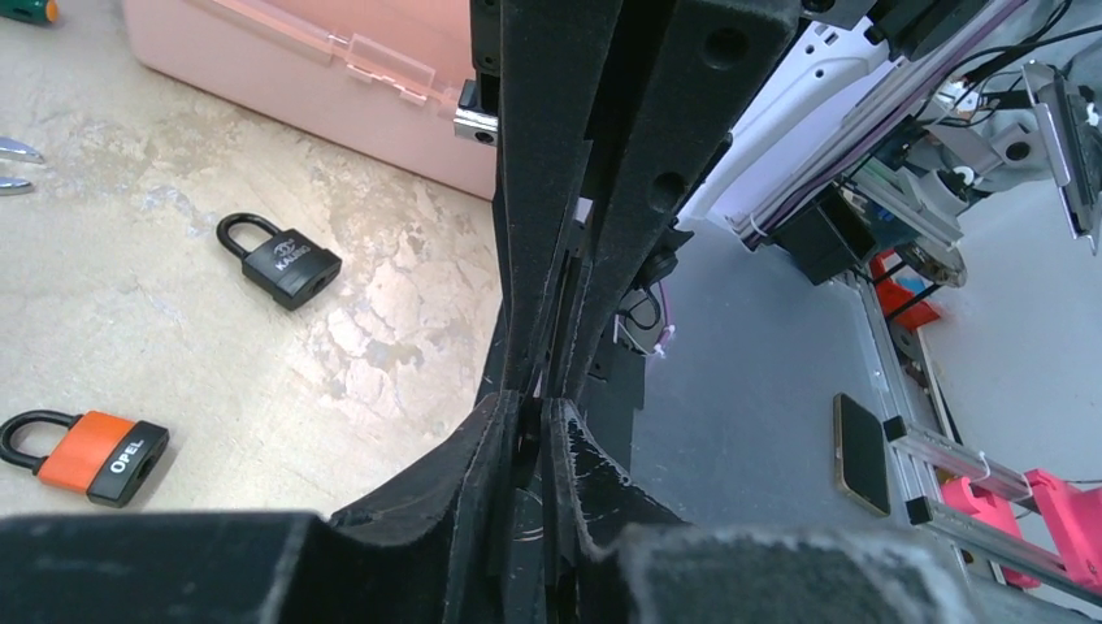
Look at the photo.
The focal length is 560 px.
- What is the true length of the black padlock located at 289,265, not its size in pixels? Roughly is fine.
- approximately 0.09 meters
- Need depth of the orange padlock located at 104,455 from the camera. Roughly is fine.
- approximately 0.30 meters
- Determine the distance from the orange padlock located at 104,455 to the black padlock located at 289,265. Roughly is fine.
- approximately 0.17 meters
